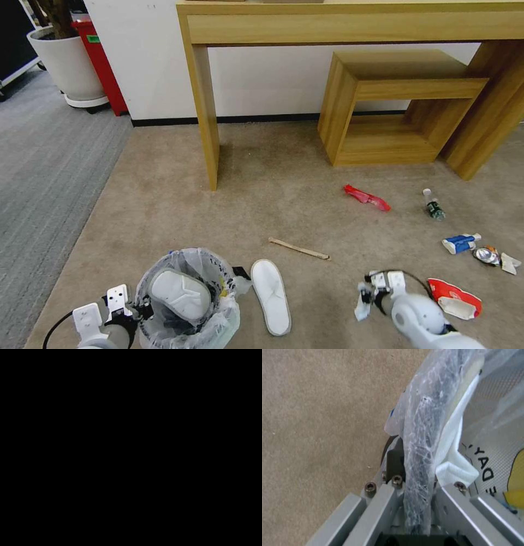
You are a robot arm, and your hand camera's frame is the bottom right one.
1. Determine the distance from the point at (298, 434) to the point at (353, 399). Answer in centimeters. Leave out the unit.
16.6
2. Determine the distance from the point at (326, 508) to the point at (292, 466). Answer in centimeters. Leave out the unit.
11.9
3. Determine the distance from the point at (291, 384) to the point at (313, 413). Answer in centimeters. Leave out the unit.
9.6
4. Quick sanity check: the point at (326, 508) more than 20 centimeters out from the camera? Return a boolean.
True
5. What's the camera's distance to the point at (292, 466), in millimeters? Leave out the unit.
335
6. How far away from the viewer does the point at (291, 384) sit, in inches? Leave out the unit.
15.0
